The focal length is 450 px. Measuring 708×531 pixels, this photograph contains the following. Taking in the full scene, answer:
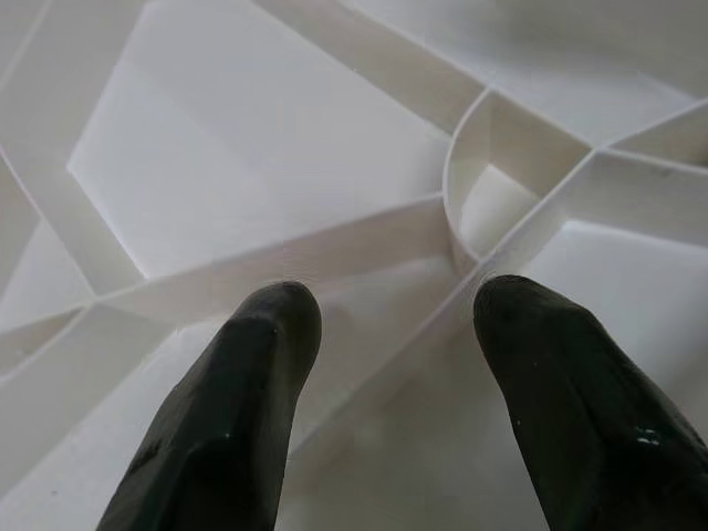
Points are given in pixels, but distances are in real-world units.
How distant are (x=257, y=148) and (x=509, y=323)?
12.0cm

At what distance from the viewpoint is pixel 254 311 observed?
3.08 inches

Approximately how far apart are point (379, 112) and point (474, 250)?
67 mm

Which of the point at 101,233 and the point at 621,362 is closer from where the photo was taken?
the point at 621,362

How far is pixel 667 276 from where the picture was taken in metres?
0.110

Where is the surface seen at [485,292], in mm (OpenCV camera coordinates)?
(27, 6, 98)

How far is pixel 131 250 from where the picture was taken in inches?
6.61

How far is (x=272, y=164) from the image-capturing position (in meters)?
0.163

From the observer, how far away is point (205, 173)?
0.171 metres

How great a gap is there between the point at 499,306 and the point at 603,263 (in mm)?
48

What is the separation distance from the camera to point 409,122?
15.3cm

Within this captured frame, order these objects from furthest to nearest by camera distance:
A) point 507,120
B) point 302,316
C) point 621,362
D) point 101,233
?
1. point 101,233
2. point 507,120
3. point 302,316
4. point 621,362

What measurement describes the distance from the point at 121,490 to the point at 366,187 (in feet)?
0.358

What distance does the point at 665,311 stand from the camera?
112mm

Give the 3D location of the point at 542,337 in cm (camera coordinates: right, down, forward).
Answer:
(2.9, 1.2, 7.2)

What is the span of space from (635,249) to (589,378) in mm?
69

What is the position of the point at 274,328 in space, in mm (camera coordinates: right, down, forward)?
(-14, 11, 74)

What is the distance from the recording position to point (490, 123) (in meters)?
0.125

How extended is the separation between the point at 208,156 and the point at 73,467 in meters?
0.115

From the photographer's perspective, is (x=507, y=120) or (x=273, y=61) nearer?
(x=507, y=120)

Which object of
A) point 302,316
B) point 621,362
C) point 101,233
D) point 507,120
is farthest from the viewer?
point 101,233

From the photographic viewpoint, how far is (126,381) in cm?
14.2

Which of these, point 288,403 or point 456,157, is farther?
point 456,157
